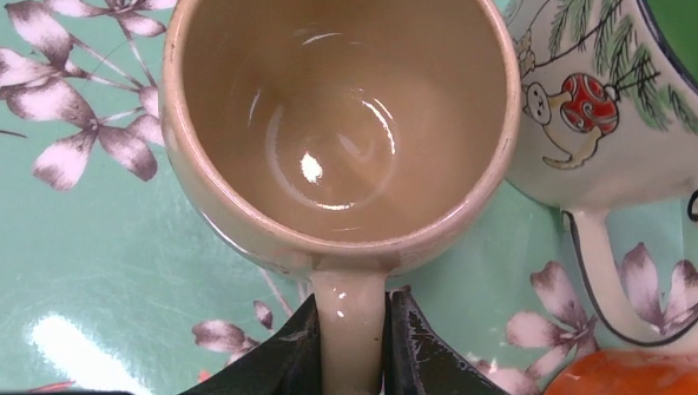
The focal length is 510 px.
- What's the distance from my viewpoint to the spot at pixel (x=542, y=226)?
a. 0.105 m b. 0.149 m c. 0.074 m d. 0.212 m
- d. 0.212 m
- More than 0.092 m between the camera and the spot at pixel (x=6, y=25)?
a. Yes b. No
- a. Yes
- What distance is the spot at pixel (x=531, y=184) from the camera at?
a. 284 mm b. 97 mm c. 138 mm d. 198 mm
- d. 198 mm
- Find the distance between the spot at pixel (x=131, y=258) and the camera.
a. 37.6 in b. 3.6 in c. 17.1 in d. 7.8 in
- d. 7.8 in
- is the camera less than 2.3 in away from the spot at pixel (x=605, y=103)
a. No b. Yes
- a. No
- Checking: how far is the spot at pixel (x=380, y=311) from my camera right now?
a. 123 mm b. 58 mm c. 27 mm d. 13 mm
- a. 123 mm
